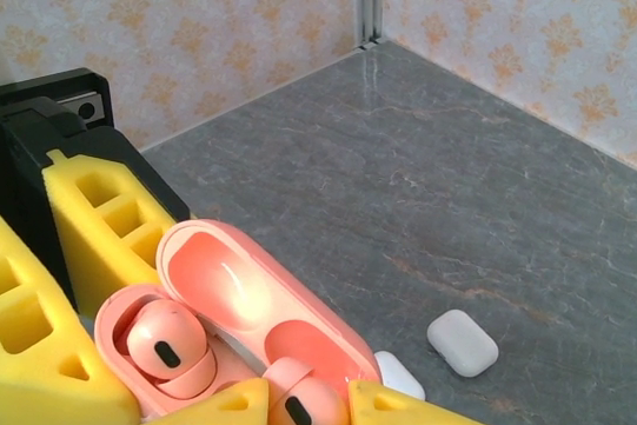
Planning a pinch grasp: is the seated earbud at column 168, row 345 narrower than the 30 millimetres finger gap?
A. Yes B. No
A.

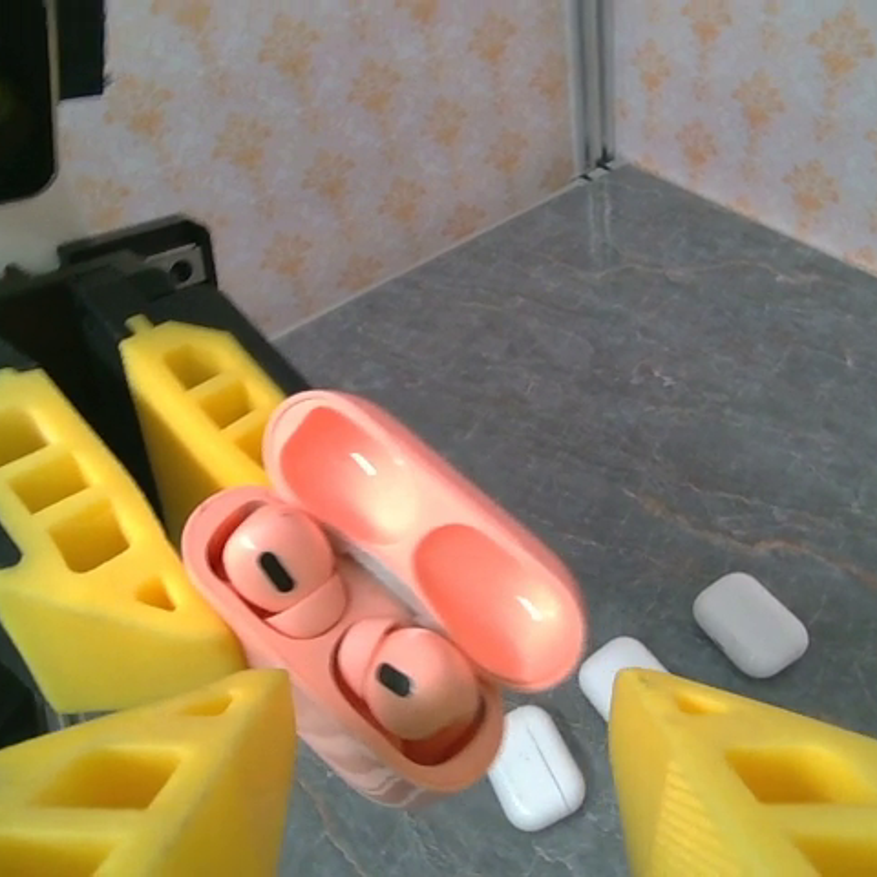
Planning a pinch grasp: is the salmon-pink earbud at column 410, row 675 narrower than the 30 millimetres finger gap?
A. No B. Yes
B.

